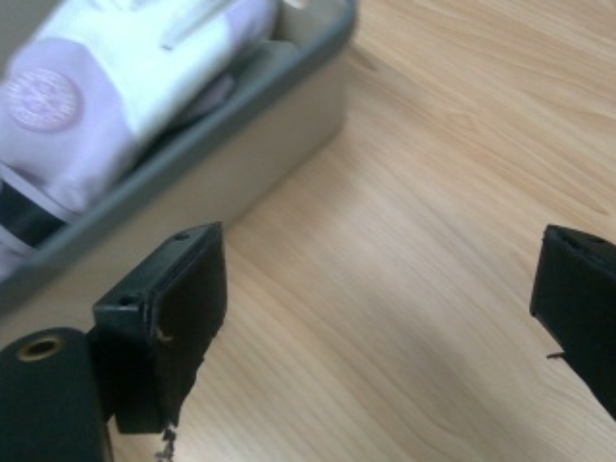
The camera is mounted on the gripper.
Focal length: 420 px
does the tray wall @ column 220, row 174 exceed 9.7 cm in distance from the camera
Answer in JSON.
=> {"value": true}
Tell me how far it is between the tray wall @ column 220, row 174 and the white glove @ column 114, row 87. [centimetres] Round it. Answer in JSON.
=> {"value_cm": 7}
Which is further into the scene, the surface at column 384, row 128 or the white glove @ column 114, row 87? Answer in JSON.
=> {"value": "surface at column 384, row 128"}
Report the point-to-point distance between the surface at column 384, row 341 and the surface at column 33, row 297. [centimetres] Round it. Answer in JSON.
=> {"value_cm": 16}
